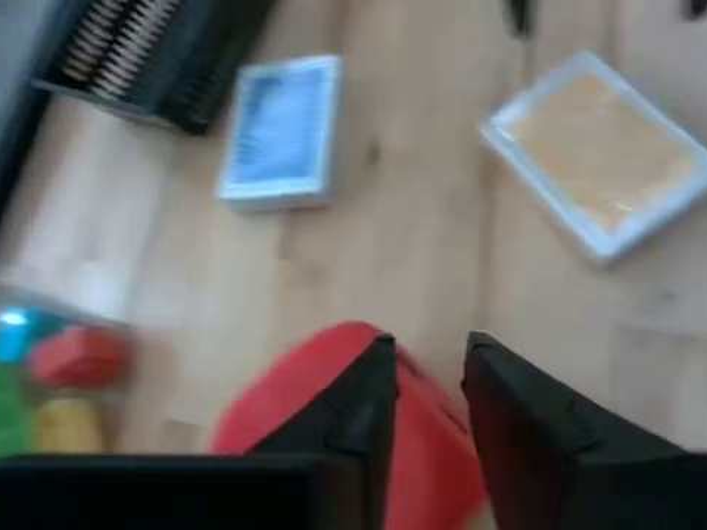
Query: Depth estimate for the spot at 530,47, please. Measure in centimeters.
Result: I'd estimate 25.9 cm.
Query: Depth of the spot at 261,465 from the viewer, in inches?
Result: Roughly 1.4 in.
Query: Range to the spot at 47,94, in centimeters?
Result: 38.8 cm.
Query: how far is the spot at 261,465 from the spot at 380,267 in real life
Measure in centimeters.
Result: Straight line: 21.6 cm.
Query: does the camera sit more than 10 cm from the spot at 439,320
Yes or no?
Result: yes
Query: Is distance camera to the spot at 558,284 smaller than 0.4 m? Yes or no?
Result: yes
